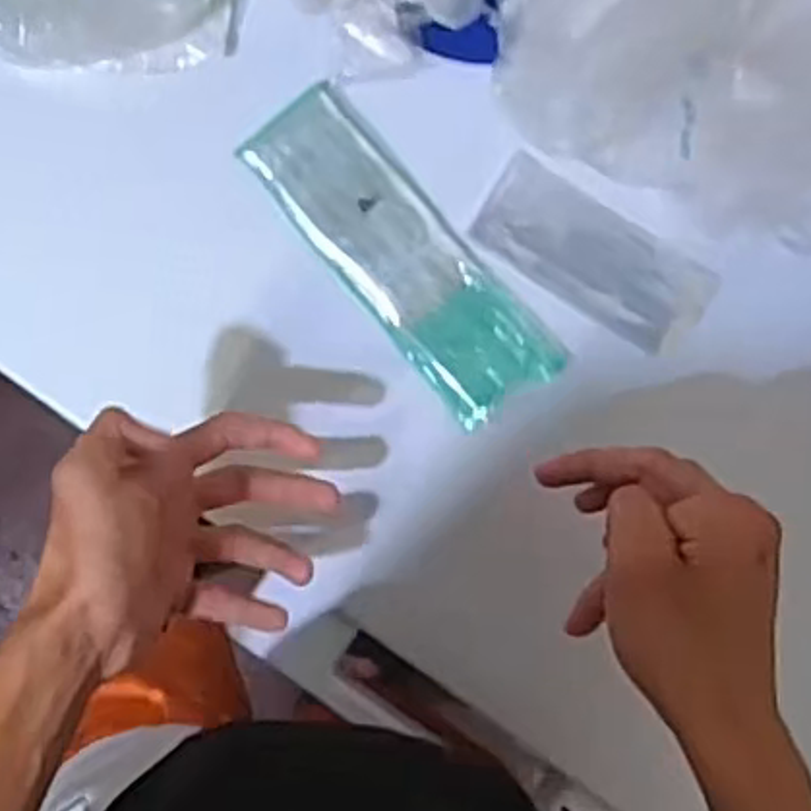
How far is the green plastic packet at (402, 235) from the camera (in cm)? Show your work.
Endpoints: (277, 113), (519, 393)
Physical size: about 19.5 cm
Size in the image = sqrt((519 - 277)^2 + (393 - 113)^2) = 370 px
Focal length: about 1100 px
Distance = focal length * physical size / size in the image = 1100 * 19.5 / 370 = 58.0 cm
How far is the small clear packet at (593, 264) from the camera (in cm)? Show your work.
Endpoints: (490, 191), (695, 323)
Physical size: about 12.9 cm
Size in the image = sqrt((695 - 490)^2 + (323 - 191)^2) = 244 px
Distance = focal length * physical size / size in the image = 1100 * 12.9 / 244 = 58.2 cm
